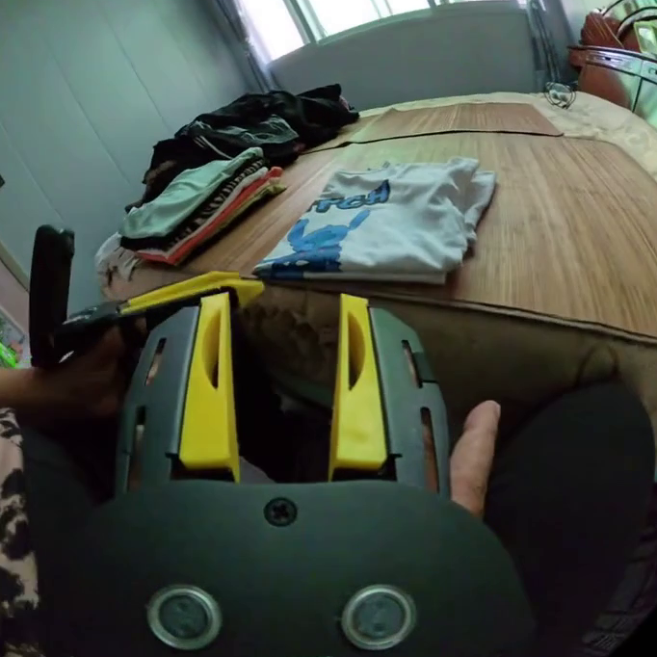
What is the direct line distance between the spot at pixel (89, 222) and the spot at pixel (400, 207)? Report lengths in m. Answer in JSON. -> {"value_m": 2.089}
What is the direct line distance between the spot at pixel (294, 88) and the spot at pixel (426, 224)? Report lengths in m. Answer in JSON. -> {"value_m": 2.756}
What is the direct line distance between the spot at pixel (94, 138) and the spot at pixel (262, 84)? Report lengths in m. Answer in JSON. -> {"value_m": 1.738}
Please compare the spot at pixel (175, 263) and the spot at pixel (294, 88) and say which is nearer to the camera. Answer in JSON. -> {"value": "spot at pixel (175, 263)"}
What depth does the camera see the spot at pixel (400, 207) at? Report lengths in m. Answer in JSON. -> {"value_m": 0.434}
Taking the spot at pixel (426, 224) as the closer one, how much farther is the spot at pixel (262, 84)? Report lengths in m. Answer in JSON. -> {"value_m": 1.607}
